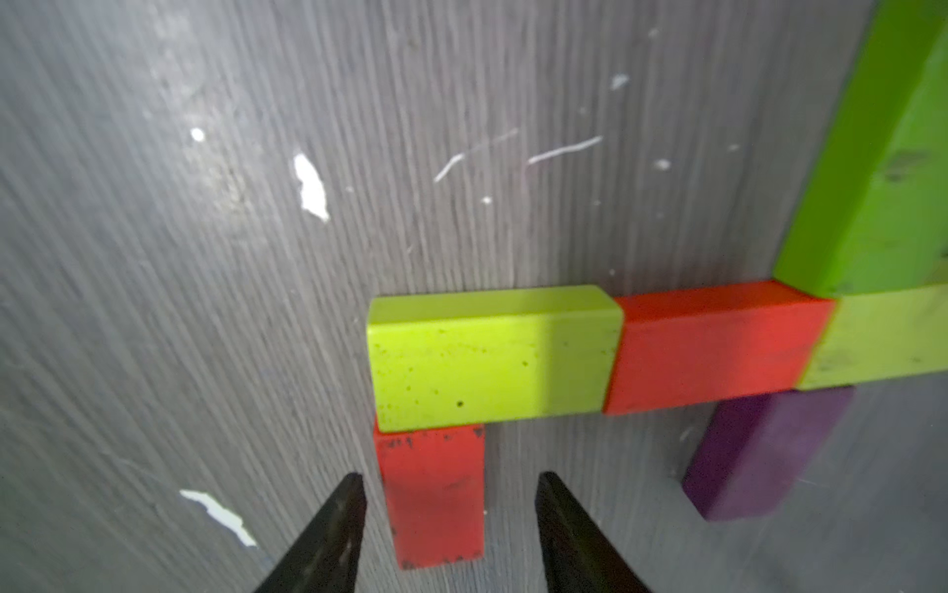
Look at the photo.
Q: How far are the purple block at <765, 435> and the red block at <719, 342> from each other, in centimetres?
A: 4.5 centimetres.
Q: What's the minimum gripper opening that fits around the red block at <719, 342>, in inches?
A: 1.1 inches.
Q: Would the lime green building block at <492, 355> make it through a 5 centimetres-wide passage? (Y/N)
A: Y.
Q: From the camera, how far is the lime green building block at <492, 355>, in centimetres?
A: 7.8 centimetres.
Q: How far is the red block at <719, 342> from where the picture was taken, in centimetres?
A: 8.3 centimetres.
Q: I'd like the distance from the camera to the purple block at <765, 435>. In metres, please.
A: 0.101 metres.
